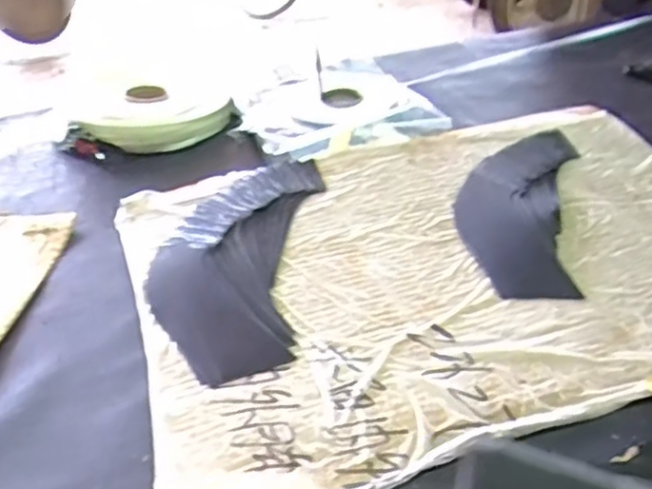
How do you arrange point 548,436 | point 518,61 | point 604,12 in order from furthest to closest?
1. point 604,12
2. point 518,61
3. point 548,436

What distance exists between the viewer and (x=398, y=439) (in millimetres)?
404

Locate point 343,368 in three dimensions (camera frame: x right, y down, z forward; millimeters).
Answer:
(11, 80, 447)

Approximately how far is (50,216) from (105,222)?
4.8cm

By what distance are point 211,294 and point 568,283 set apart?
0.259 meters

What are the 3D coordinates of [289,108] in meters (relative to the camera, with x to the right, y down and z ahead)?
(-0.039, -0.147, 0.758)

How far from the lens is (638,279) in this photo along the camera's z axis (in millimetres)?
517

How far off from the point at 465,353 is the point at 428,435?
72 mm

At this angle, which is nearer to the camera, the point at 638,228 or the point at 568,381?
the point at 568,381

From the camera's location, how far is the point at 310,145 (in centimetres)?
66.3

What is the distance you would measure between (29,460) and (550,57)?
2.437 ft

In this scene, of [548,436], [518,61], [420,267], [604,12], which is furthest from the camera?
[604,12]

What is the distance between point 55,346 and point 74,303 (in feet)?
0.159

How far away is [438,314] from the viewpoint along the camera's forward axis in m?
0.488

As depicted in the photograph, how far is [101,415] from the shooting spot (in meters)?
0.430

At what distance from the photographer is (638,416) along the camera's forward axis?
1.359ft

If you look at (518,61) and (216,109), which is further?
(518,61)

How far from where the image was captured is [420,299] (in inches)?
19.79

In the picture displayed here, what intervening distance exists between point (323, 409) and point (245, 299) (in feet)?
0.366

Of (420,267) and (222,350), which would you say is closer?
(222,350)

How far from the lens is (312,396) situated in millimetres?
429

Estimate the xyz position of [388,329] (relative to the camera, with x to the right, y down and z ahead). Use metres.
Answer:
(0.043, 0.058, 0.478)

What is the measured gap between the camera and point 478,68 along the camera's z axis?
2.734ft
